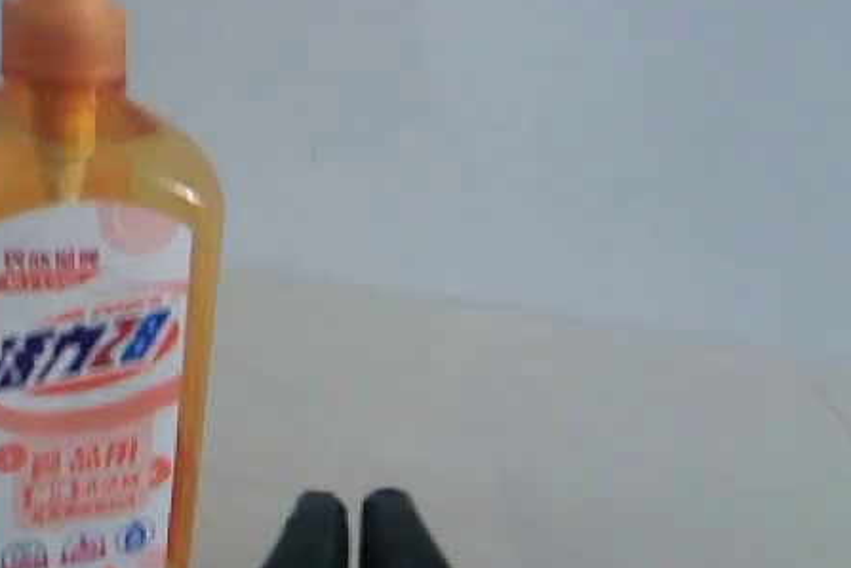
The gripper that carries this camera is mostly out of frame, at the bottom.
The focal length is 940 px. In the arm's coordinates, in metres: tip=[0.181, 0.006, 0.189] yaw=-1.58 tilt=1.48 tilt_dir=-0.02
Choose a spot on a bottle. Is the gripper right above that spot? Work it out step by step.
Bottle: at (67, 420)
Spot straight below the gripper: below the image
Gap right in the image ≈ -0.080 m
Gap up in the image ≈ 0.157 m
Image right, in the arm's axes = (cos(yaw), sin(yaw)) = (cos(-1.58), sin(-1.58)) = (-0.009, -1.000)
Image up, in the arm's axes = (-sin(yaw), cos(yaw)) = (1.000, -0.009)
Move = gap right * image right + gap up * image up = -0.080 * (-0.009, -1.000) + 0.157 * (1.000, -0.009) = (0.158, 0.079) m
Goal = tip + move = (0.181, 0.006) + (0.158, 0.079) = (0.339, 0.085) m
Length of the move = sqrt(0.158^2 + 0.079^2) = 0.177 m
Lined up (within 0.02 m)? 0.177 >= 0.02, so no
